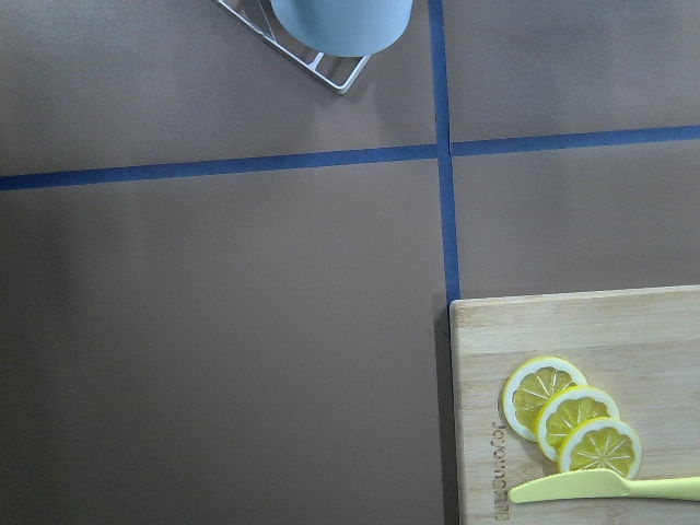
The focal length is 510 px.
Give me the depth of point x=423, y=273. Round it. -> About 36 cm
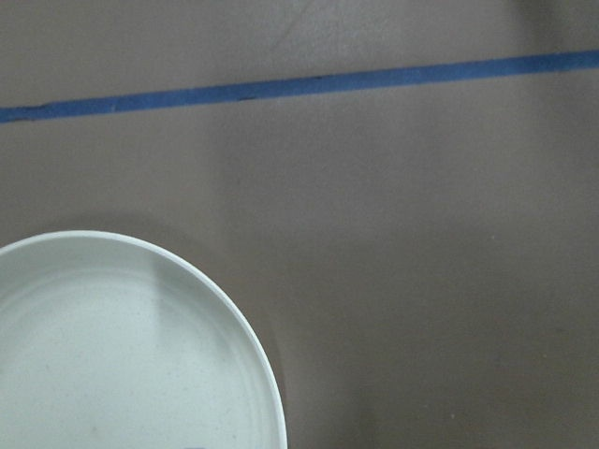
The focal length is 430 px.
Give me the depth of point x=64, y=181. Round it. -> About 24 cm
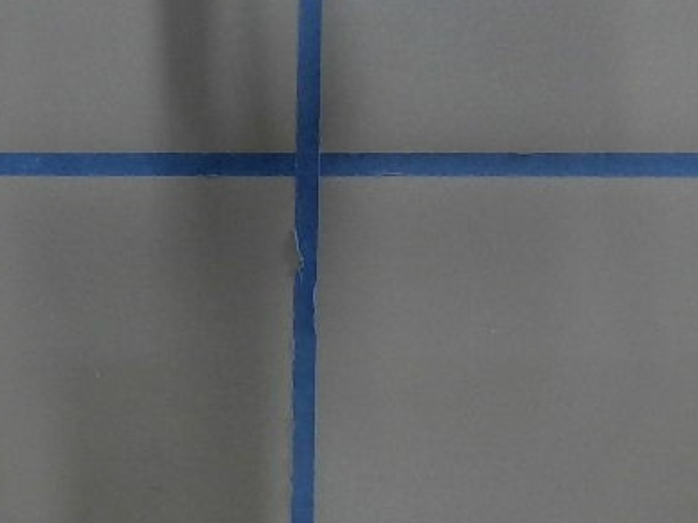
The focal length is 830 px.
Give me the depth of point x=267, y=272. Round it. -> About 35 cm
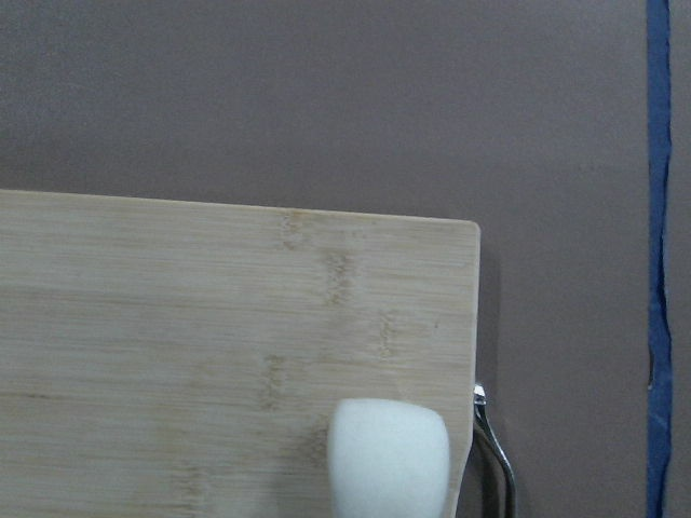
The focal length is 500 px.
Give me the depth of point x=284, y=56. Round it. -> About 21 cm
